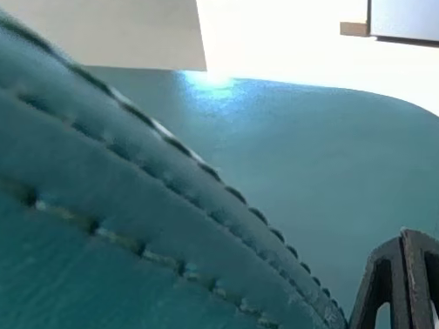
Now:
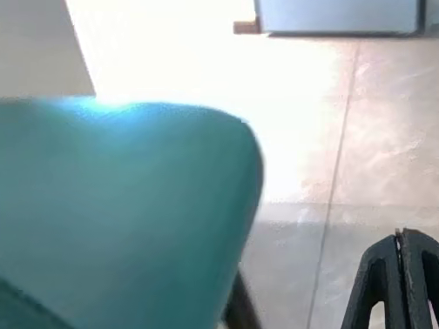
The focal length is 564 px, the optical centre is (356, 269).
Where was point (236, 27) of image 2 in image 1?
[343, 27]
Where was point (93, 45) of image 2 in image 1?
[202, 32]
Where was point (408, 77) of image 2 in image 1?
out of view
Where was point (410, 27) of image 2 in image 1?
out of view
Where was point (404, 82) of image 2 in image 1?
out of view
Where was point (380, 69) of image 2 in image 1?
out of view
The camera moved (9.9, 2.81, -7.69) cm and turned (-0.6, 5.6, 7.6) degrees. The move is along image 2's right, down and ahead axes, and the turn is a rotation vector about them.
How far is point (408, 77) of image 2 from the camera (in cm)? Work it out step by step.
In image 1: out of view, so can't triangulate
Depth by eye ≈ 195.4 cm
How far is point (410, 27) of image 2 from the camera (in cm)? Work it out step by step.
In image 1: out of view, so can't triangulate
Depth by eye ≈ 220.6 cm
